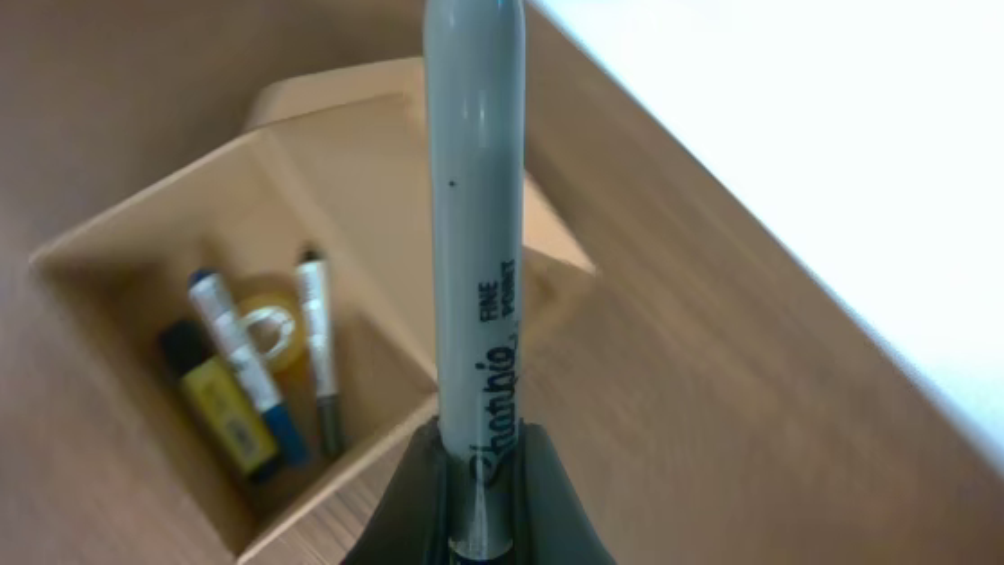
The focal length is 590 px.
To grasp the tape roll @ (270,319), the gripper must open about 34mm.
Tip to tip, the tape roll @ (270,319) measures about 53mm.
From the camera's viewpoint, the closer of the tape roll @ (270,319) and the white marker @ (475,24) is the white marker.
